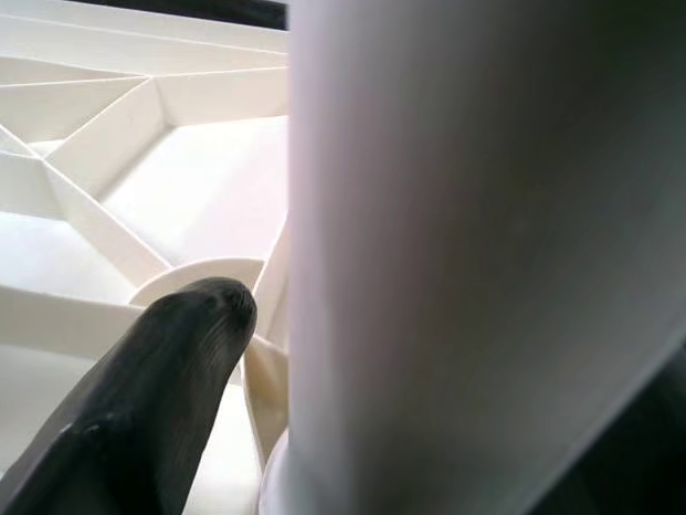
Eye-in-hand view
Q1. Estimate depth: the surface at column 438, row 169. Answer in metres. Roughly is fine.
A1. 0.07

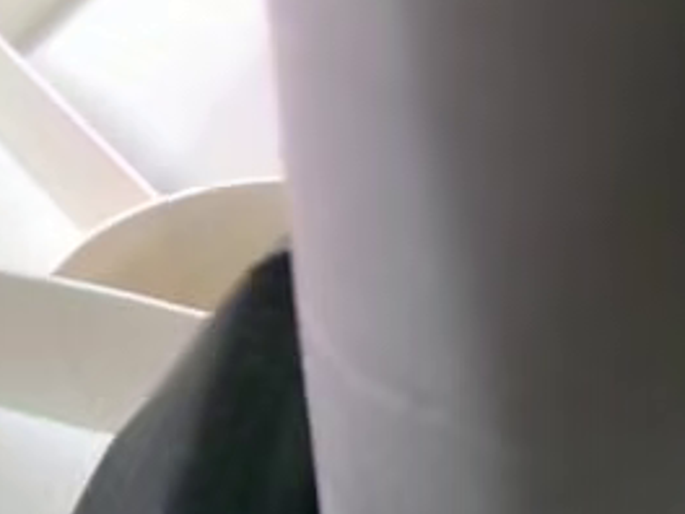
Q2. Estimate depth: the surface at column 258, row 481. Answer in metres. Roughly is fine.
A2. 0.06

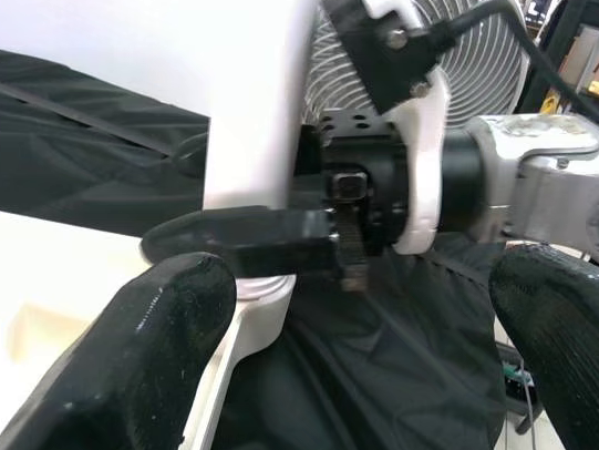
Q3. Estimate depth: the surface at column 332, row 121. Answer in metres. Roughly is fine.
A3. 0.19

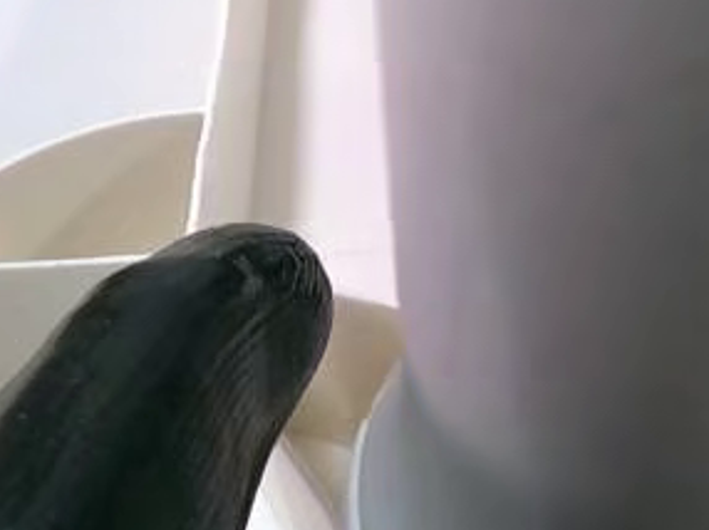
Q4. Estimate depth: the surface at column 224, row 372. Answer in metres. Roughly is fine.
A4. 0.08

